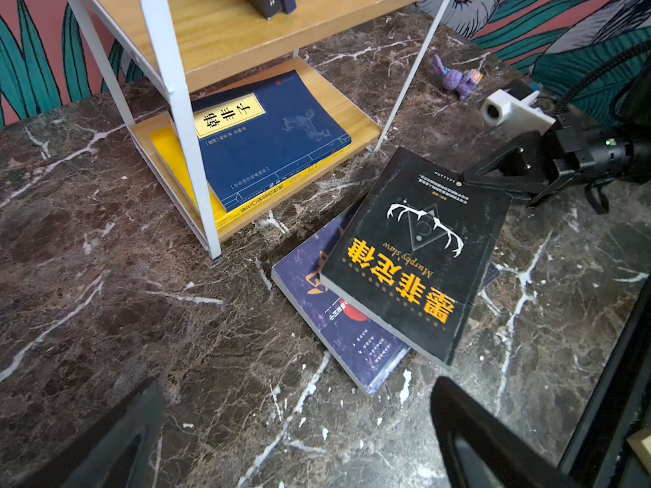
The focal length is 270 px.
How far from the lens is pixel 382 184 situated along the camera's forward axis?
13.38 inches

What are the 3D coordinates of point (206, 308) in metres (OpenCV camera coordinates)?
(-0.131, 0.066, 0.287)

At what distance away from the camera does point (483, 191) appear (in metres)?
0.36

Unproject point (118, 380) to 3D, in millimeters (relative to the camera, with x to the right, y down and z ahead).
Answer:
(-197, 122, 242)

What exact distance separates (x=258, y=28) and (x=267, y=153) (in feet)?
0.50

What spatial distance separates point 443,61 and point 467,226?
17.32 inches

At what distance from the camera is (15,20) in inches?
11.29

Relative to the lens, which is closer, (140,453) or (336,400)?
(140,453)

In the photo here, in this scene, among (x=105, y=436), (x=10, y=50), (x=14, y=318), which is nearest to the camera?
(x=105, y=436)

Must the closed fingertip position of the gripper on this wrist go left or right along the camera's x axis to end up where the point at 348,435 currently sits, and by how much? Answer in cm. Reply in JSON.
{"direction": "right", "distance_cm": 3.1}

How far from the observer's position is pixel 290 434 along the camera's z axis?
0.26m

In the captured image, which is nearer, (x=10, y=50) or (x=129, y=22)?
(x=129, y=22)

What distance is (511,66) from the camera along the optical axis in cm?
63.2

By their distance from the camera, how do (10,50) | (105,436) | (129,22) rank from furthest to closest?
(10,50) > (129,22) > (105,436)

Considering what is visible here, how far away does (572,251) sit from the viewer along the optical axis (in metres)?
0.42

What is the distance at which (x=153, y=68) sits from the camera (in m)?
0.14

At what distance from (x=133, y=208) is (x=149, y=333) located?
5.96 inches

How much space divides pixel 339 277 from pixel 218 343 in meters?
0.14

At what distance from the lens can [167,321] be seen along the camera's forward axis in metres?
0.27

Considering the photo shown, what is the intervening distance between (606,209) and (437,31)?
1.659 feet

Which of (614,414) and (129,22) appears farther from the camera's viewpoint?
(614,414)

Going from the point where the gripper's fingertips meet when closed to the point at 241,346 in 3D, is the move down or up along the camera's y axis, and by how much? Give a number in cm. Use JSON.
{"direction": "down", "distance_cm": 5.2}

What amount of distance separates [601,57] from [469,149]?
36.9 cm

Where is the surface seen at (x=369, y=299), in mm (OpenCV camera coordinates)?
(42, 51, 279)

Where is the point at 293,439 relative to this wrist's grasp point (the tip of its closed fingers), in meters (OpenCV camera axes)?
(-0.020, 0.121, 0.159)

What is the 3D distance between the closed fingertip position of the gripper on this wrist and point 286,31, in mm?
193

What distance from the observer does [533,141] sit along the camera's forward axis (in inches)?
13.38
